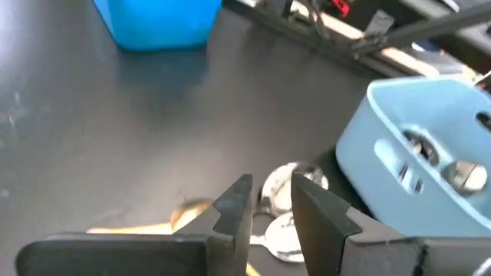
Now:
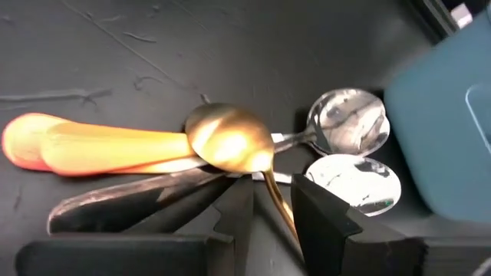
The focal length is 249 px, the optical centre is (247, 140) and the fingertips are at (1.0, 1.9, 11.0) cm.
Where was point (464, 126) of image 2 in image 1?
[382, 169]
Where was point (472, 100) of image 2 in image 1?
[379, 149]
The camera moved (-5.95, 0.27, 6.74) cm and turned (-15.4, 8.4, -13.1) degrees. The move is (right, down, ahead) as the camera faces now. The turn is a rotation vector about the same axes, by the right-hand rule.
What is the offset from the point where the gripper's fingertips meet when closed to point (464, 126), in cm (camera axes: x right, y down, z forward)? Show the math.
Match in image 1: (382, 169)
Lens distortion: small
Without the rotation = (382, 169) rotated by (15.4, -8.4, 13.1) degrees = (335, 126)
Parallax in x = 335 - 464 = -129 px
Pixels from centre = 335 - 247 = 88 px
Depth = (focal length * move right - pixels from centre * move ahead) / parallax = (249 * (-5.95) - 88 * 6.74) / (-129) = (-1481.55 - 593.12) / (-129) = -2074.67 / (-129) = 16.1 cm
Right of the camera: about 14.2 cm
Down from the camera: about -0.9 cm
From the fingertips = (right, down, depth) - fingertips = (14.2, -0.9, 16.1) - (1.0, 1.9, 11.0) = (13.2, -2.8, 5.1) cm
Between the fingers? no
